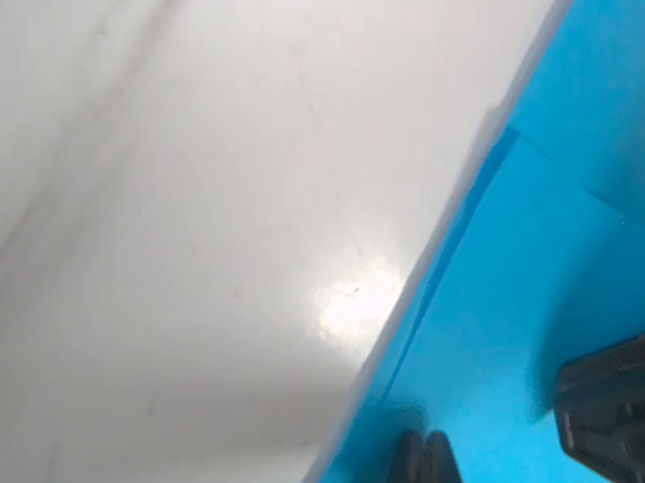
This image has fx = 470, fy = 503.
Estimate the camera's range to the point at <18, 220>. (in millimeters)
The depth is 71 millimeters.
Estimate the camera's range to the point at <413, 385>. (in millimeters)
The depth is 97 millimeters.
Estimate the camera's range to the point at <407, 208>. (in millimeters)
The depth is 86 millimeters.
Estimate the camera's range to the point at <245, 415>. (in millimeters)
The depth is 87 millimeters.
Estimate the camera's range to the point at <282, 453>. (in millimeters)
The depth is 92 millimeters.
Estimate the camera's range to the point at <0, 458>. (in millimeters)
The depth is 78 millimeters.
